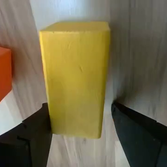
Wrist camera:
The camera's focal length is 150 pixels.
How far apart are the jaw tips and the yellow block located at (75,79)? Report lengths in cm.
about 4.3 centimeters
